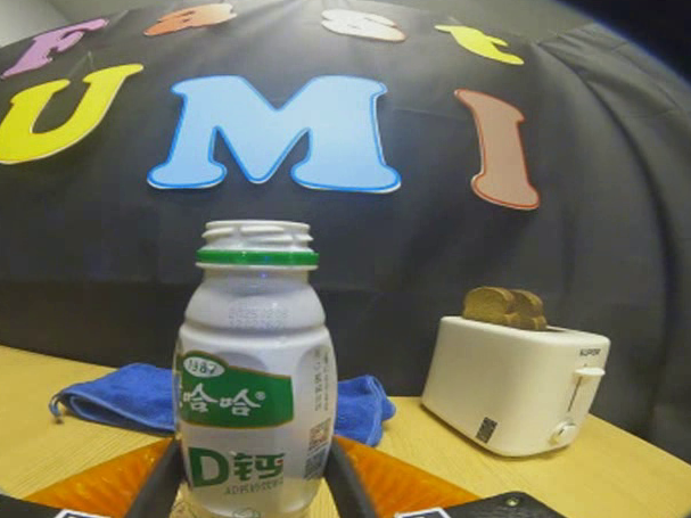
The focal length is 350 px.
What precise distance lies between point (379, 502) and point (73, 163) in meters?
0.66

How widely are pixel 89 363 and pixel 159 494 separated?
0.52 metres

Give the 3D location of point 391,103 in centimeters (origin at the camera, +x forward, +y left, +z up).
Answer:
(51.8, -10.6, 30.6)

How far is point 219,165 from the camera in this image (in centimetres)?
47.1

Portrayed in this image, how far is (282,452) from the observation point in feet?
0.32

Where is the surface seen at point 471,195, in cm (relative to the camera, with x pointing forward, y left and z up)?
(52.4, -21.9, 12.8)

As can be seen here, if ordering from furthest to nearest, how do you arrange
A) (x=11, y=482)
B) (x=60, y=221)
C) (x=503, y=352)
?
(x=60, y=221)
(x=503, y=352)
(x=11, y=482)

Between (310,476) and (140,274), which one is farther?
(140,274)

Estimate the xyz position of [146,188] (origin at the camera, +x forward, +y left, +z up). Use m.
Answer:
(0.456, 0.289, 0.138)

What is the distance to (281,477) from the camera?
0.318 ft

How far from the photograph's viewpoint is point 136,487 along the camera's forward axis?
6.9 centimetres

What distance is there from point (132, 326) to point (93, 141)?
1.254ft

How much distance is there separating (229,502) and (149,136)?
1.856 feet

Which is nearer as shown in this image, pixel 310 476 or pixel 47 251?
pixel 310 476

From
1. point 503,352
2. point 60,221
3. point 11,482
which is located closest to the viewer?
point 11,482

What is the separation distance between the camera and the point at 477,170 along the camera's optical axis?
530 millimetres

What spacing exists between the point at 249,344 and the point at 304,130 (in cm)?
47.2

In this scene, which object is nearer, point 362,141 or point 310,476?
point 310,476

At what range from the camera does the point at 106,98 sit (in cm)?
45.1

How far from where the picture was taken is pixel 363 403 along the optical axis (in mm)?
365

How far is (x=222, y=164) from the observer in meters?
0.47

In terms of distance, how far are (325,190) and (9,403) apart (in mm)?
516

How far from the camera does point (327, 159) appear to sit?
49.3cm
